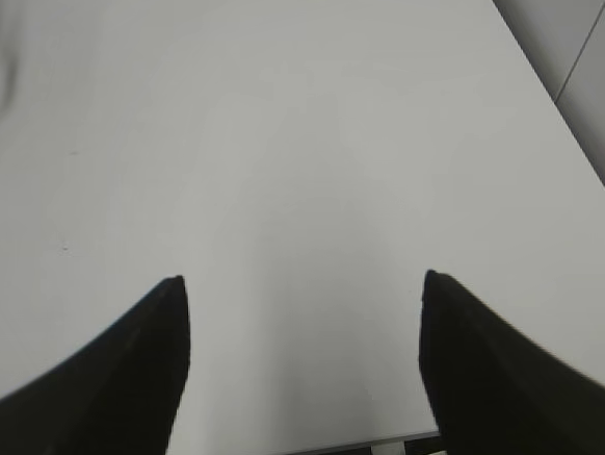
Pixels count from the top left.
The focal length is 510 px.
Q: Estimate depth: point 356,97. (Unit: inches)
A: 17.9in.
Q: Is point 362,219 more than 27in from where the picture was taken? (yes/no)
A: No.
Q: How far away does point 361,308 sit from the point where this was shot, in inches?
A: 13.9in.
